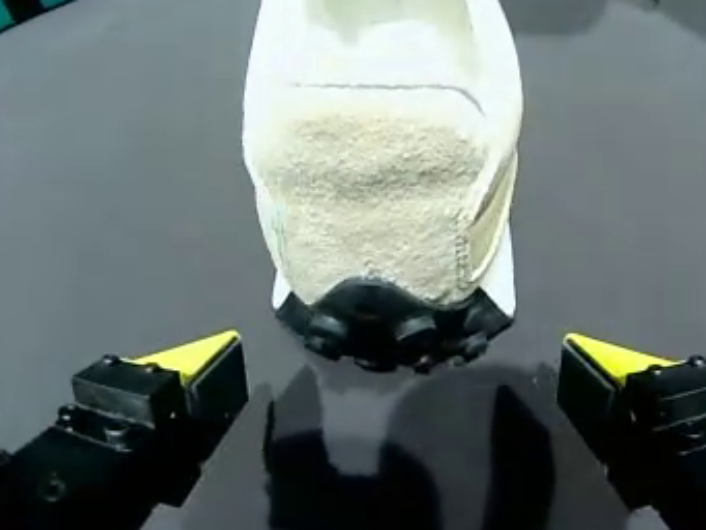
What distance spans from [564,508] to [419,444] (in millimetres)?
61

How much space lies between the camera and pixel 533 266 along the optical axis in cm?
17.0

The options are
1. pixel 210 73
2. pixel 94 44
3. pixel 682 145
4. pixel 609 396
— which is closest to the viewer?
pixel 609 396

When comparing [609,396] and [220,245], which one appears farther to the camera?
[220,245]

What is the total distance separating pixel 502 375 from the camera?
15.7 cm

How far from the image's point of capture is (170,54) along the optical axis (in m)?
0.259

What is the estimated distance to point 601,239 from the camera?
0.169 m

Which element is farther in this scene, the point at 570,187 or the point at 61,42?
the point at 61,42

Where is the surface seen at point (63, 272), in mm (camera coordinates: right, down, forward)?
(-160, 12, 203)

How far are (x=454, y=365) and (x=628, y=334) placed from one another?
0.239 ft

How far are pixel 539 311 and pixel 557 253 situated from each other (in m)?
0.028

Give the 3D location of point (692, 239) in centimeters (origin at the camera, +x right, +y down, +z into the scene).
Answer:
(15.7, -0.5, 16.0)

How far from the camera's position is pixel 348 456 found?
155 mm

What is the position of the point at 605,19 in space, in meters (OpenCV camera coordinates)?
(0.166, -0.159, 0.222)

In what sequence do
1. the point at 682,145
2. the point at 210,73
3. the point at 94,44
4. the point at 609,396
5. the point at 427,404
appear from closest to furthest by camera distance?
the point at 609,396, the point at 427,404, the point at 682,145, the point at 210,73, the point at 94,44

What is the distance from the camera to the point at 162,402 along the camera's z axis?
7.7cm

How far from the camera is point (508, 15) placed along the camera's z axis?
23.1cm

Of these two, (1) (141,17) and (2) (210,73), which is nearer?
(2) (210,73)

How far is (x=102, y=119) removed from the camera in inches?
9.65

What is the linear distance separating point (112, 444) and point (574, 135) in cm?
22.0

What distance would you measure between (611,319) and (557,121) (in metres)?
0.105

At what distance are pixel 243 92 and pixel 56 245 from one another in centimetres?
14.3

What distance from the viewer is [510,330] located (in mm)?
163
